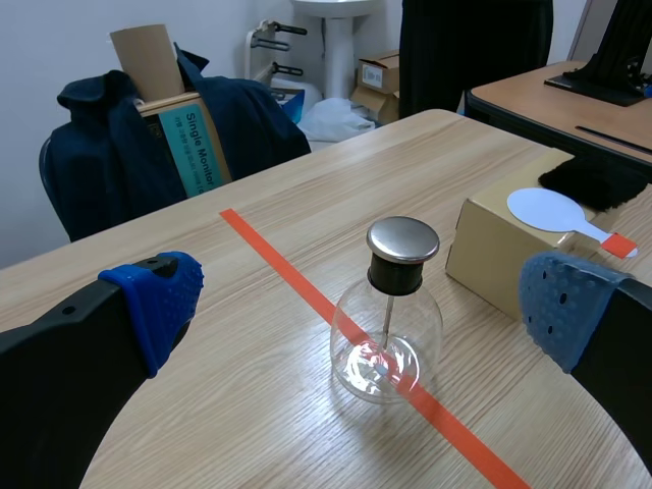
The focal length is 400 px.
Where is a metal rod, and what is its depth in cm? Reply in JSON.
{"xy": [390, 300], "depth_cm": 28.9}
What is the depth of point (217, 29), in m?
1.891
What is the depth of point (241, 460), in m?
0.309
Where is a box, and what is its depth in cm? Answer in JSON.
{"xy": [179, 122], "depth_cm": 59.5}
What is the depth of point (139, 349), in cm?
8.9
